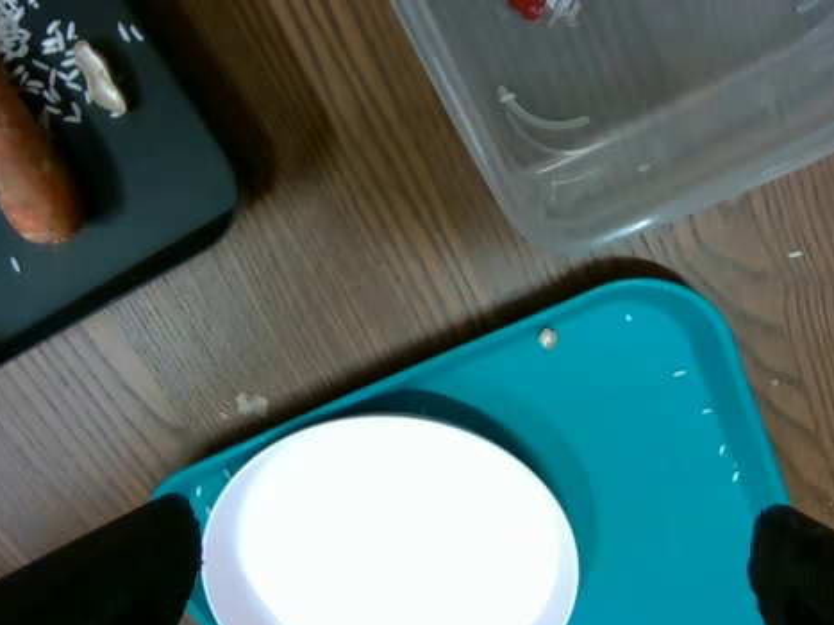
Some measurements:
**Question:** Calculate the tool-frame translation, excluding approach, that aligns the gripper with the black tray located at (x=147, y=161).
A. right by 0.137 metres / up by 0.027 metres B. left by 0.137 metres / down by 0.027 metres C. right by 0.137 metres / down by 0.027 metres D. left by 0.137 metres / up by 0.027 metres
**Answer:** D

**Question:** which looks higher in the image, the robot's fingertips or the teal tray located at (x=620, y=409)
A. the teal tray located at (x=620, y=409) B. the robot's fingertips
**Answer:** A

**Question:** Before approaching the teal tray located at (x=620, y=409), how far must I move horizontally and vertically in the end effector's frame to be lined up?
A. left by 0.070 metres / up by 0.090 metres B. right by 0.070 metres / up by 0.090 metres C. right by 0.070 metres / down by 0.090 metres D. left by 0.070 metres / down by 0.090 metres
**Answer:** C

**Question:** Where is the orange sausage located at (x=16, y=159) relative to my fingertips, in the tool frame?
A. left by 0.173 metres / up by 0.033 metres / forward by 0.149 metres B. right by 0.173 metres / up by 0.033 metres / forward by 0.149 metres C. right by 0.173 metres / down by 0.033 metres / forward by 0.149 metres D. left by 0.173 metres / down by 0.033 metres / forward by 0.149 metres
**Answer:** A

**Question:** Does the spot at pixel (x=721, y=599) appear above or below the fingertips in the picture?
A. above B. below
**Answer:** B

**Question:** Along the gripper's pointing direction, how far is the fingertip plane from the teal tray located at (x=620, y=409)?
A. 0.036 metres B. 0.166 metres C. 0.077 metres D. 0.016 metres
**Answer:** B

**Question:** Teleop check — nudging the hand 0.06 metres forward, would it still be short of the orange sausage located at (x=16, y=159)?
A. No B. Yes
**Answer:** B

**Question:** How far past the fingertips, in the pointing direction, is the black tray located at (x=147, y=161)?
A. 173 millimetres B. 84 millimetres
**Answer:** A

